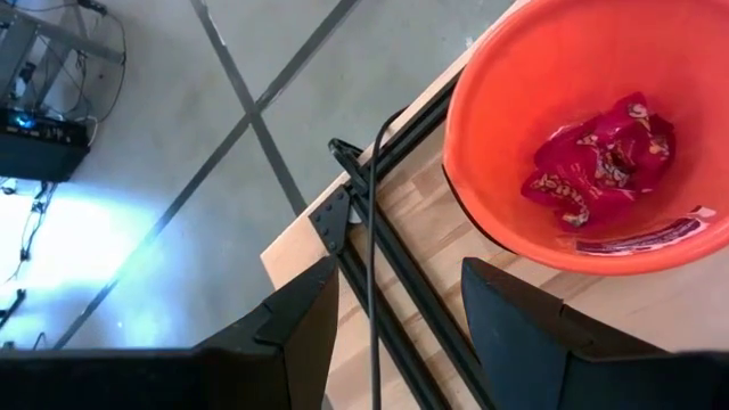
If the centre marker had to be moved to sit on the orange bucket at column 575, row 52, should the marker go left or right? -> right
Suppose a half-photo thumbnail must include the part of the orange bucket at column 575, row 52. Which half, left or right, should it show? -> right
